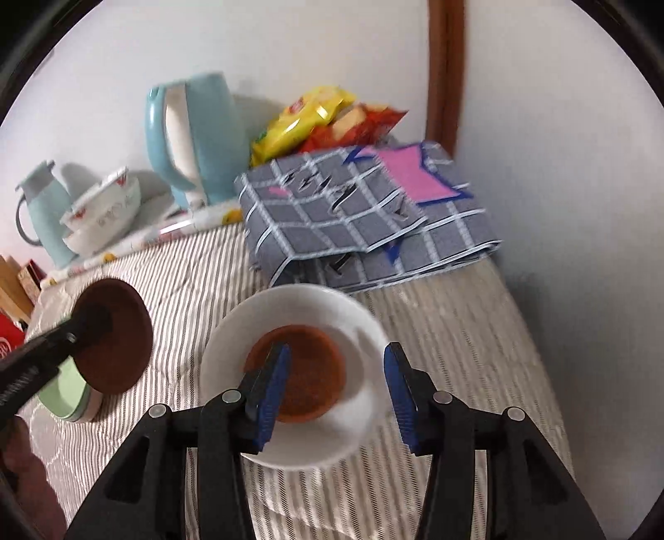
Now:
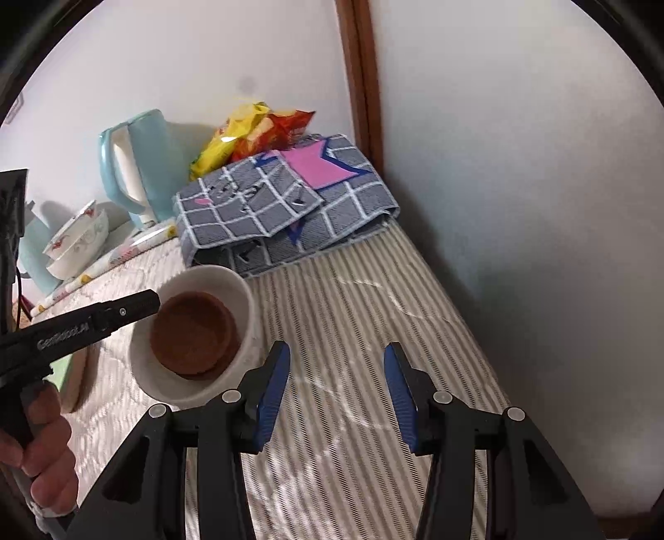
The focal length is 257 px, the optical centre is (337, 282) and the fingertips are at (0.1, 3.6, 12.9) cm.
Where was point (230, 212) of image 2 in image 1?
[318, 213]
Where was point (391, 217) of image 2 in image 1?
[491, 250]
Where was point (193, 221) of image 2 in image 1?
[276, 218]
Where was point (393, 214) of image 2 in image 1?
[493, 249]
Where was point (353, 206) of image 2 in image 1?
[457, 233]
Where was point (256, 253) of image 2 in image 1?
[349, 267]
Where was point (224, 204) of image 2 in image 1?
[308, 201]
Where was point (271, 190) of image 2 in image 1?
[364, 194]
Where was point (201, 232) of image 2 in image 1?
[293, 236]
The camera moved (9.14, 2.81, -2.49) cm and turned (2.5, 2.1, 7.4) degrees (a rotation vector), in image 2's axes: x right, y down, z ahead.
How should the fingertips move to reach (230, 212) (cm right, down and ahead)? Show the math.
Same point in image 1: (318, 213)
Lens distortion: too large to triangulate
Depth by eye ≈ 28.3 cm
Right of the camera ≈ -12.9 cm
Down from the camera ≈ -8.5 cm
Offset = (right, down, depth) − fingertips = (-12.9, -8.5, 28.3) − (0.1, 3.6, 12.9) = (-13.0, -12.1, 15.4) cm
Between the fingers? no
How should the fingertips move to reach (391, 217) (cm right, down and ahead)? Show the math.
Same point in image 1: (491, 250)
Lens distortion: too large to triangulate
Depth by eye ≈ 26.7 cm
Right of the camera ≈ 5.9 cm
Down from the camera ≈ -7.1 cm
Offset = (right, down, depth) − fingertips = (5.9, -7.1, 26.7) − (0.1, 3.6, 12.9) = (5.8, -10.7, 13.8) cm
Between the fingers? no
